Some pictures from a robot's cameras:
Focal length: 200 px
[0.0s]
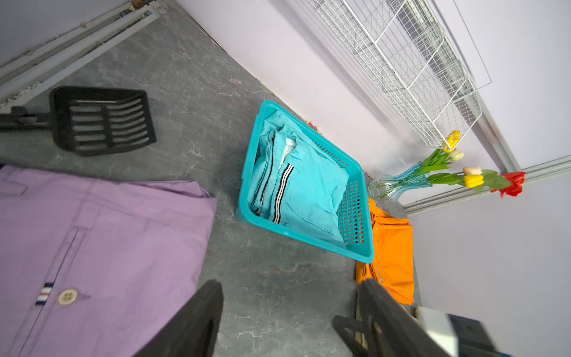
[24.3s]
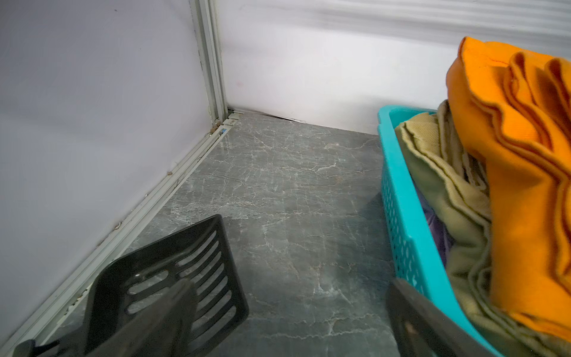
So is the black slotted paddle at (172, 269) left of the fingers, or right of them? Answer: Left
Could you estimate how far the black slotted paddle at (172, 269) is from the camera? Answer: 19.5 cm
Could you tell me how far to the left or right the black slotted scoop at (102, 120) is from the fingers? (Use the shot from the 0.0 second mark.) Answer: 28.9 cm left
